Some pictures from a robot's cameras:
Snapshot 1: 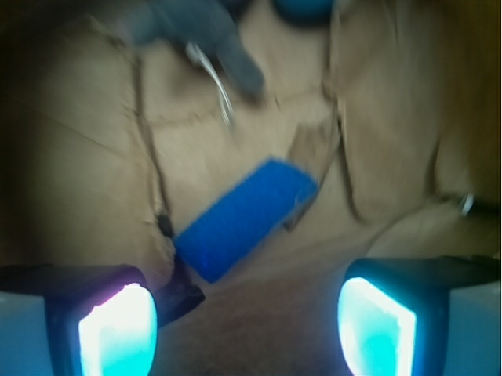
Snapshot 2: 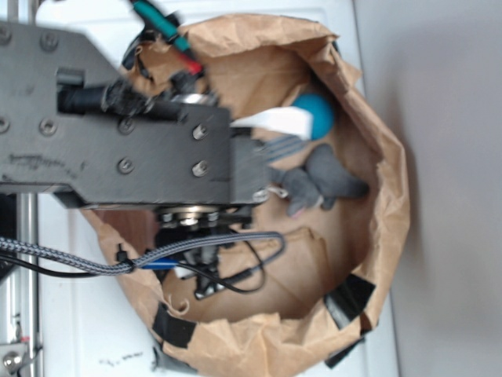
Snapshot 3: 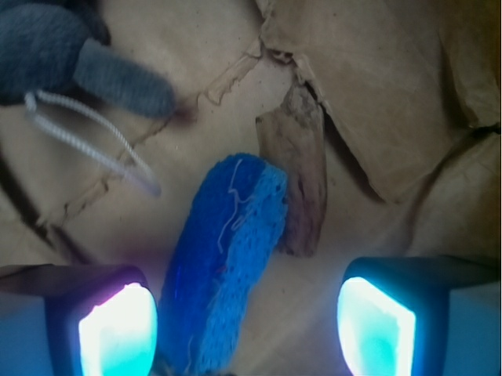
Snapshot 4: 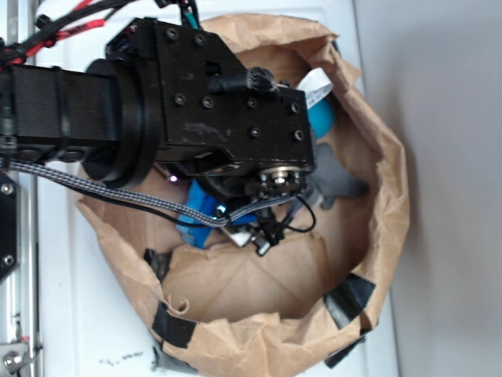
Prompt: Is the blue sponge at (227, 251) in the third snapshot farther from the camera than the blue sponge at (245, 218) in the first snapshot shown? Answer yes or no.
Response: no

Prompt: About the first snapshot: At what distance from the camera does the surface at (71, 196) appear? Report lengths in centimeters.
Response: 13.5 centimetres

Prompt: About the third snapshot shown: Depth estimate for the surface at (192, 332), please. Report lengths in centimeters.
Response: 7.6 centimetres

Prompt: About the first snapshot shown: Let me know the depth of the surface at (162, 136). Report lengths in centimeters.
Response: 13.9 centimetres

